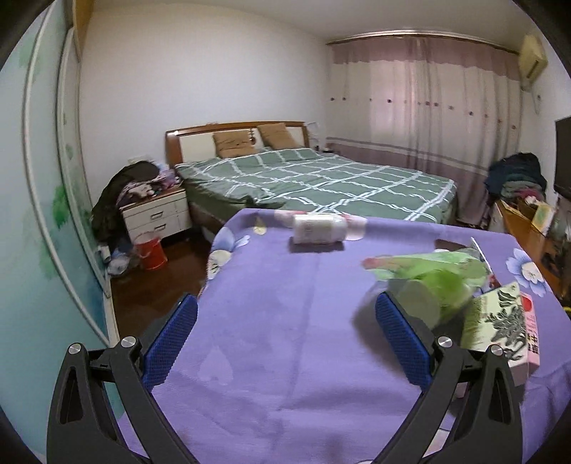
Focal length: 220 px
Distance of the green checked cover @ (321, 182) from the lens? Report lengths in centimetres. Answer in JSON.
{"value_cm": 145}

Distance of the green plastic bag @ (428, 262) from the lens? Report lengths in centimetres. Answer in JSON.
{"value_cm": 17}

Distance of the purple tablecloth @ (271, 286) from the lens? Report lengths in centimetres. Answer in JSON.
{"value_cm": 27}

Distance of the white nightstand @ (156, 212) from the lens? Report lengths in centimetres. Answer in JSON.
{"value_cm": 160}

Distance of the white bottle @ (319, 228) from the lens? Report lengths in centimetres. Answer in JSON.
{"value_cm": 34}

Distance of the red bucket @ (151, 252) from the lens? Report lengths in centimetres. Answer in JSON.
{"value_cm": 144}

